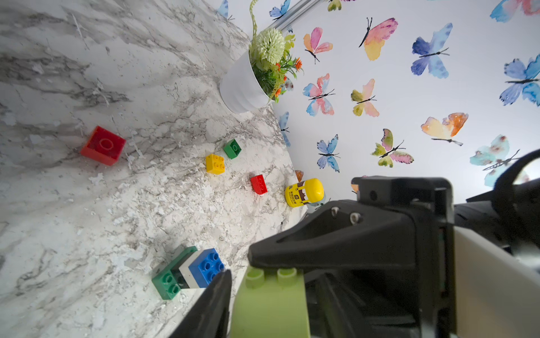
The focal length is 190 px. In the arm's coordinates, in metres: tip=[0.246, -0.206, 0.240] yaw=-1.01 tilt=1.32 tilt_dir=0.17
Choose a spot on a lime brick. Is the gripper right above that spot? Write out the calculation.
Lime brick: at (271, 304)
Spot straight below the gripper: (272, 279)
Offset right in the image ≈ -0.016 m
Offset up in the image ≈ -0.011 m
Image right, in the arm's axes = (cos(yaw), sin(yaw)) = (cos(-1.01), sin(-1.01)) = (0.532, -0.847)
Image up, in the arm's axes = (-sin(yaw), cos(yaw)) = (0.847, 0.532)
Move = offset right · image right + offset up · image up = -0.016 · (0.532, -0.847) + (-0.011) · (0.847, 0.532) = (-0.018, 0.008) m
Goal = tip + move = (0.246, -0.206) + (-0.018, 0.008) = (0.228, -0.198) m
Distance to move = √((-0.018)² + 0.008²) = 0.01970 m
Lined up (within 0.02 m)? 0.01970 < 0.02, so yes
